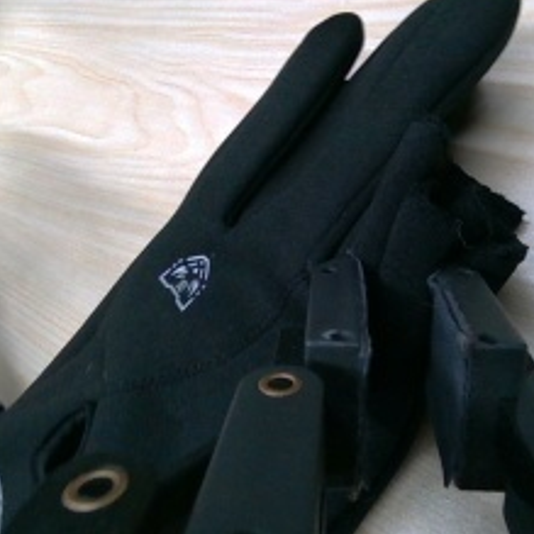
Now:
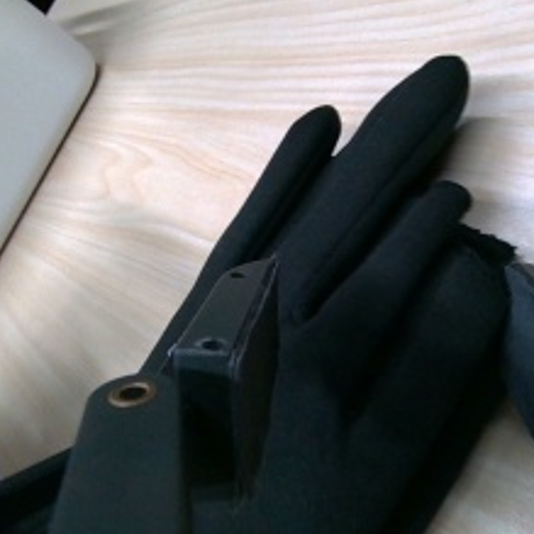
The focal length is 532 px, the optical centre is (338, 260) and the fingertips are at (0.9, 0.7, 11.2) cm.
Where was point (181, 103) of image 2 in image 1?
[76, 19]
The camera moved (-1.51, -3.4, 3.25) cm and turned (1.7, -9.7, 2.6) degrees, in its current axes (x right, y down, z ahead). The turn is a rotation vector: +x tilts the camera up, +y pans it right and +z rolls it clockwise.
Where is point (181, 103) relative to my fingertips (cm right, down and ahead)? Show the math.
Same point in image 1: (76, 19)
Lens distortion: small
Corrected for the turn = (76, 19) rotated by (-1.7, 9.7, -2.6) degrees = (173, 62)
Disparity in y = 62 - 103 = -41 px
Pixels from centre = 62 - 260 = -198 px
Depth = (focal length * move down - pixels from centre * move ahead) / disparity = (532 * (-3.4) - (-198) * 3.25) / (-41) = (-1808.8 - (-643.5)) / (-41) = -1165.3 / (-41) = 28.4 cm
Right of the camera = (x - centre x) * depth / focal length = (181 - 338) * 28.4 / 532 = -8.4 cm
Down from the camera = (y - centre y) * depth / focal length = (103 - 260) * 28.4 / 532 = -8.4 cm
Offset = (right, down, depth) - fingertips = (-8.4, -8.4, 28.4) - (0.9, 0.7, 11.2) = (-9.3, -9.1, 17.2) cm
If I closed now, would that point be between the fingertips? no
